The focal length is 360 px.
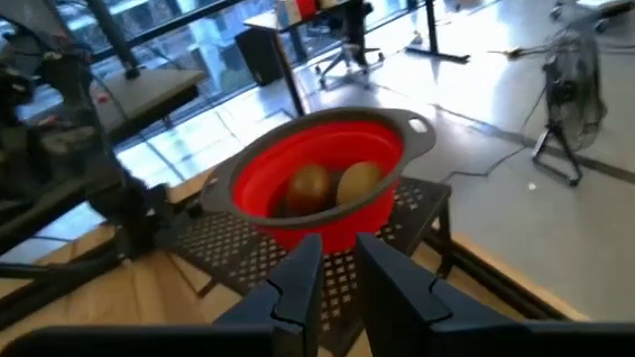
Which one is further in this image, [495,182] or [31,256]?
[495,182]

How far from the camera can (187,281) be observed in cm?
59.2

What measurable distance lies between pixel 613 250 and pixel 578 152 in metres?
0.63

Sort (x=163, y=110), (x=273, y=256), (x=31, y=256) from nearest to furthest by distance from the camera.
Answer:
1. (x=273, y=256)
2. (x=31, y=256)
3. (x=163, y=110)

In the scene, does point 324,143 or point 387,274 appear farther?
point 324,143

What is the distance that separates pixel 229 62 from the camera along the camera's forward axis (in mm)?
3981

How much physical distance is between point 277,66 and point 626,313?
3476 mm

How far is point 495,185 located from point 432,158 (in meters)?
0.40

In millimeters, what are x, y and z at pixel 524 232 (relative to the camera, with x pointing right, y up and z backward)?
(853, -225, -1504)

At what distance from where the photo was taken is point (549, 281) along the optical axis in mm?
1313

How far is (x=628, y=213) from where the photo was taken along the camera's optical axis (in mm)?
1440

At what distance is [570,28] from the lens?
5.280ft

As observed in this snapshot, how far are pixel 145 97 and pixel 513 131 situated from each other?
1.90 m

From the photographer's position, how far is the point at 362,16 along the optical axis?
9.657 ft

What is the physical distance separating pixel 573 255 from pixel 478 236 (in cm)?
33.7

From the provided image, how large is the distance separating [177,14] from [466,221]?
341.9cm

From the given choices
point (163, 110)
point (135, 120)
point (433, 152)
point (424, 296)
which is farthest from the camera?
point (433, 152)

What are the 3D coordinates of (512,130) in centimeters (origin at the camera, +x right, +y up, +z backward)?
(110.5, 27.0, -207.8)

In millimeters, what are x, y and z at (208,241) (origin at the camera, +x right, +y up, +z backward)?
(-134, -78, -440)

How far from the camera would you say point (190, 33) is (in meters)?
3.73

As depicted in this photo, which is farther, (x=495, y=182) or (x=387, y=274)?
(x=495, y=182)

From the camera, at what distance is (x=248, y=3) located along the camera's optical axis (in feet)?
12.66

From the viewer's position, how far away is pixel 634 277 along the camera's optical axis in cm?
123.9
